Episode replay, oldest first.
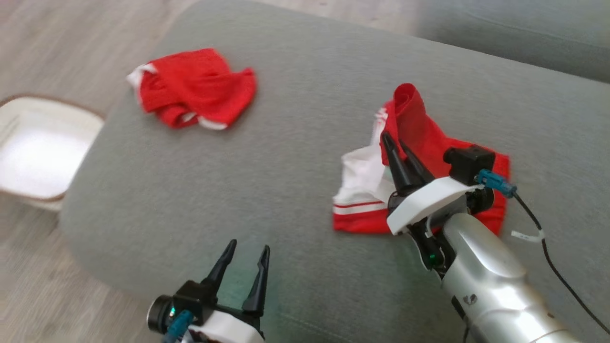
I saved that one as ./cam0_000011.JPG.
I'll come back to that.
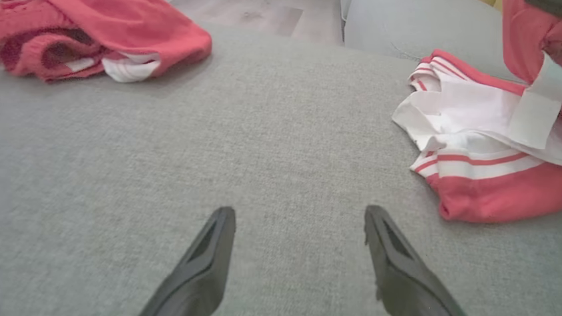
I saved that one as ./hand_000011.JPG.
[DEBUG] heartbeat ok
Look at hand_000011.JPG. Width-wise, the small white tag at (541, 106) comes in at 2.3 cm.
